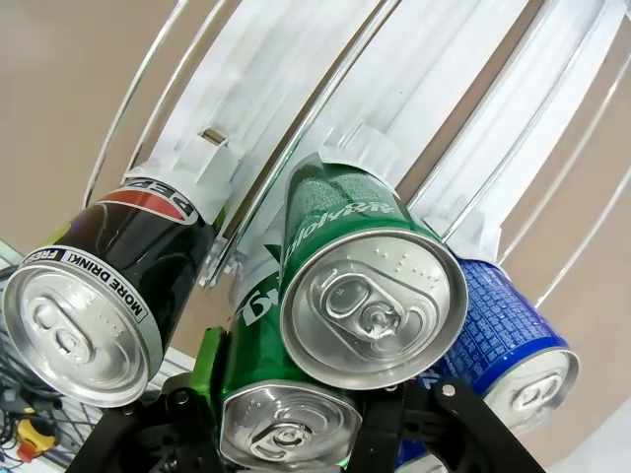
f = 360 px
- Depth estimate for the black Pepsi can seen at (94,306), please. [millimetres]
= 83
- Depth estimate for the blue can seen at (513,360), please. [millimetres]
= 109
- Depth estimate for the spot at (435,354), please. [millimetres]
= 97
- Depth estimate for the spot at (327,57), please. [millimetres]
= 182
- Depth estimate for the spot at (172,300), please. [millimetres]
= 108
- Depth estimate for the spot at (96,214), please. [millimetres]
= 104
